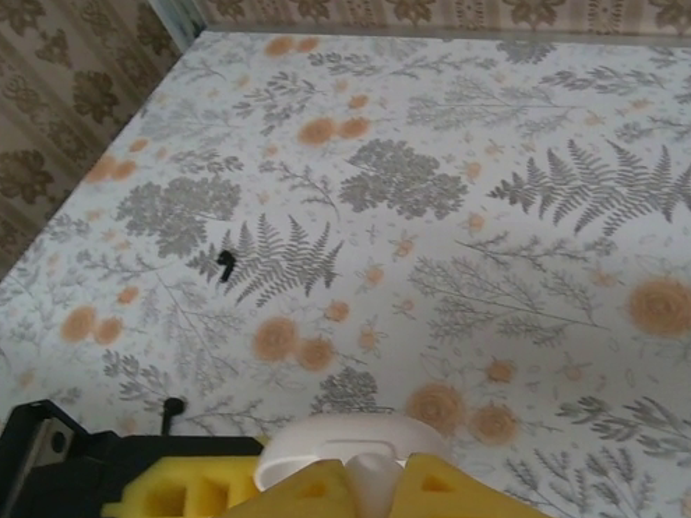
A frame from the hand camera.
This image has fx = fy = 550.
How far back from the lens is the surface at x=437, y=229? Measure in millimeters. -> 462 millimeters
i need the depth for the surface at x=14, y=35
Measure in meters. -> 0.642 meters
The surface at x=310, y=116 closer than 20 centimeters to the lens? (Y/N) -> N
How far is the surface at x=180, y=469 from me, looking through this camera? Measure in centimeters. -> 13.5 centimeters
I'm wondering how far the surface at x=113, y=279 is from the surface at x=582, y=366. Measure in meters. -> 0.441 meters
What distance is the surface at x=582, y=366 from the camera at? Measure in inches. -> 14.2 inches
